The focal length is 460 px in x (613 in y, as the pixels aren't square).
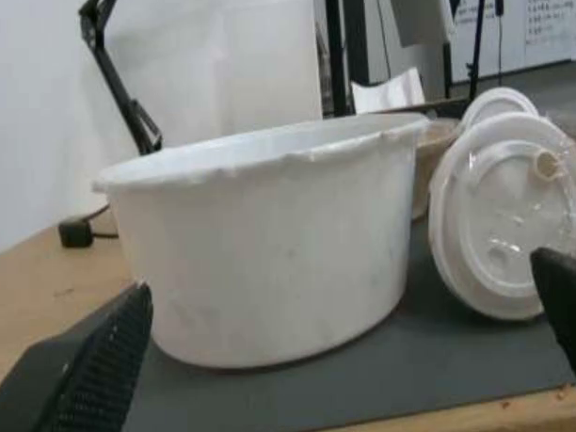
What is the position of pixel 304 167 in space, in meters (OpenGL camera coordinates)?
(0.008, 0.017, -0.222)

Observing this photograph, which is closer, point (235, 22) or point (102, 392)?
point (102, 392)

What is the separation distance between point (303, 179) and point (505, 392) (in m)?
0.119

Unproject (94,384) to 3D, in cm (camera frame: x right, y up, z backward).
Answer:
(-3.7, -2.5, -8.9)

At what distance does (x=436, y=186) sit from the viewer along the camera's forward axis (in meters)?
0.257

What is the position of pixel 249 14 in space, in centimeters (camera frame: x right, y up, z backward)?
(-6.1, 24.8, -76.9)

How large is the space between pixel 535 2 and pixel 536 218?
269.4 cm

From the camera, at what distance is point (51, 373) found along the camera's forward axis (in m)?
0.083

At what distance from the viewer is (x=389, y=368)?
234mm

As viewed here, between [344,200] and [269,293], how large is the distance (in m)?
0.053

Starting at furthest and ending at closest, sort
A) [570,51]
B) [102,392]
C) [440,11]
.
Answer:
[570,51] → [440,11] → [102,392]

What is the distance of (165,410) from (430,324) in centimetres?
15.4

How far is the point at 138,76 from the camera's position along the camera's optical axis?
0.814 m

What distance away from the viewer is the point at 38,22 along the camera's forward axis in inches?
31.59

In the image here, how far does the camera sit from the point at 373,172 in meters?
0.241

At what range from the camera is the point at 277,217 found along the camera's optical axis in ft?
0.753

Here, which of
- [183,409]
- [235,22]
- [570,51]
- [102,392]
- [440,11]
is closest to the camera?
[102,392]

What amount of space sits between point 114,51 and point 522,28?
239.4cm

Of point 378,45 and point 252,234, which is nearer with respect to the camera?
point 252,234

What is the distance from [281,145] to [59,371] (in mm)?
351

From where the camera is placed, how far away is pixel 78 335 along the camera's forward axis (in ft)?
0.302

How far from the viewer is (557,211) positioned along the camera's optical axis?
0.240 m

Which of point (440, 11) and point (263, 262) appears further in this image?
point (440, 11)
